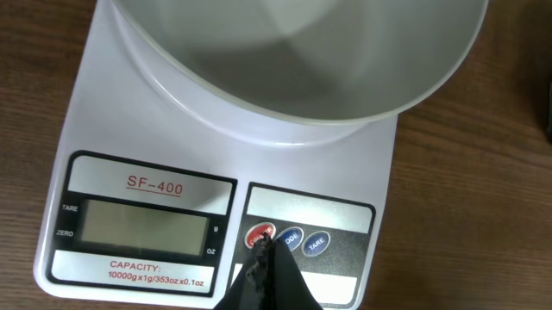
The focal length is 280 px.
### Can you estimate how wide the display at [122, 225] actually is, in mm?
Approximately 18 millimeters

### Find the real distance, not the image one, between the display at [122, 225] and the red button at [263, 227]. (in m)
Approximately 0.061 meters

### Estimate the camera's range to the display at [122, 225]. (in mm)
Approximately 118 millimeters

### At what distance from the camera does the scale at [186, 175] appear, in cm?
Approximately 12.3 centimeters

